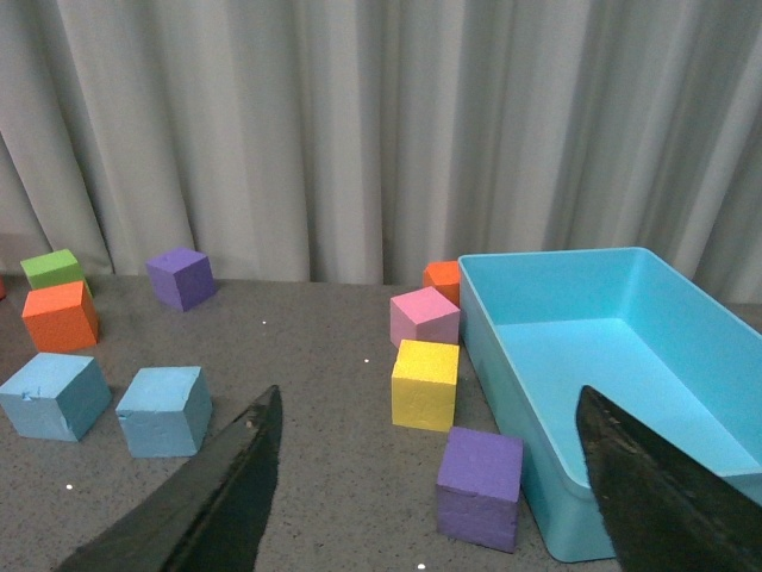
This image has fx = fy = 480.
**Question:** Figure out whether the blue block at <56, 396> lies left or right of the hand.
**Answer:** I'm going with left.

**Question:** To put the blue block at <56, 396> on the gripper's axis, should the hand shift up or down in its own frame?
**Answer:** Move the gripper down.

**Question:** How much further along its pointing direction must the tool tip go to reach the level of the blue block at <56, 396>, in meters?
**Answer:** 0.239 m along the approach axis.

